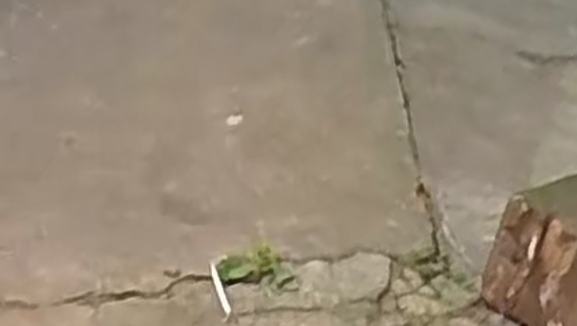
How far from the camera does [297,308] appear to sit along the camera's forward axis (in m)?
1.425

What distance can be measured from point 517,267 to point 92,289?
0.654 metres

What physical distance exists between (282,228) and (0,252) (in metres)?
0.479

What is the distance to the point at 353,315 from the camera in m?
1.421

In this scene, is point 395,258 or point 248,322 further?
point 395,258

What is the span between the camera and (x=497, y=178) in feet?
6.136

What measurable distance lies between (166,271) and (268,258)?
167 mm

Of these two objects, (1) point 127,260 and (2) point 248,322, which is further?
(1) point 127,260

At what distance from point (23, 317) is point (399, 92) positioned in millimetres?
998

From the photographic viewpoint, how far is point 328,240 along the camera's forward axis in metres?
1.605

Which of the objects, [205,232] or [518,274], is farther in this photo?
[205,232]

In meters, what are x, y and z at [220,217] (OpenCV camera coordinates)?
(-0.119, 0.095, 1.646)

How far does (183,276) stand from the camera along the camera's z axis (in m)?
1.486

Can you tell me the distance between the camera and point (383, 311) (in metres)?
1.431

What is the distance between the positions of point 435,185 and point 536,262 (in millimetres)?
483

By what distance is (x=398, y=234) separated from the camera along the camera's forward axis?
1639mm

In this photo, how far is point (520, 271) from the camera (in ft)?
4.615

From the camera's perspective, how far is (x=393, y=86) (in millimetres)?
2052

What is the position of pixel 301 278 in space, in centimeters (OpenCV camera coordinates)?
(2.1, 18.4, 148.4)

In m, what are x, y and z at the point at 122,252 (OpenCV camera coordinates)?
(-0.282, 0.152, 1.591)

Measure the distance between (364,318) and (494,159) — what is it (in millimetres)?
618
